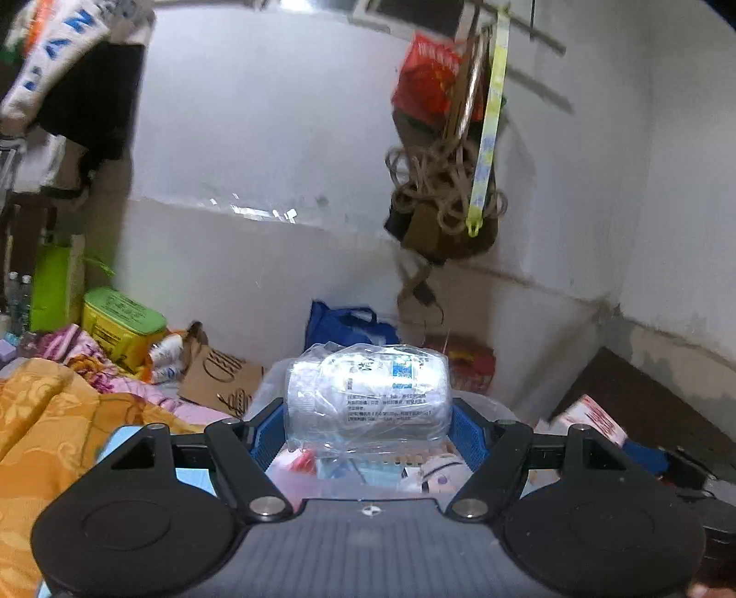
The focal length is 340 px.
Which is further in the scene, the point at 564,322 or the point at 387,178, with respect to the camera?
the point at 564,322

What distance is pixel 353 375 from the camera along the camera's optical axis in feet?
0.432

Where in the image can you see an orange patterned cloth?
[46, 428]

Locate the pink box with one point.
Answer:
(594, 419)

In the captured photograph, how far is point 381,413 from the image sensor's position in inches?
4.97

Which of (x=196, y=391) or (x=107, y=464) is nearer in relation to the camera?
(x=107, y=464)

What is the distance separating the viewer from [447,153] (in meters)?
0.688

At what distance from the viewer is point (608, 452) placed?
0.236ft

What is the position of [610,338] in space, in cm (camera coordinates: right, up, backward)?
(97.2, -4.6, -113.0)

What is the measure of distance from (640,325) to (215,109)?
162.4 centimetres

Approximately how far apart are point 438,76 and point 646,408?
1173 mm

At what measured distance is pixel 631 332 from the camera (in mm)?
1034

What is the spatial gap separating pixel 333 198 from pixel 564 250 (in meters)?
0.802

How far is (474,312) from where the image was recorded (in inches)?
42.18

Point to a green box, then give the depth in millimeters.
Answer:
[122, 324], 787 millimeters

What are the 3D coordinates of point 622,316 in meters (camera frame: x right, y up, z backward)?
(1.013, 0.041, -1.095)

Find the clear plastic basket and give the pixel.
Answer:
(488, 407)

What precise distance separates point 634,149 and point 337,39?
119.2cm

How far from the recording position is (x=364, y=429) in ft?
0.415

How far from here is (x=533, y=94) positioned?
33.48 inches

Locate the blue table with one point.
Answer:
[115, 444]

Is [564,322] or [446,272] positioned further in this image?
[564,322]
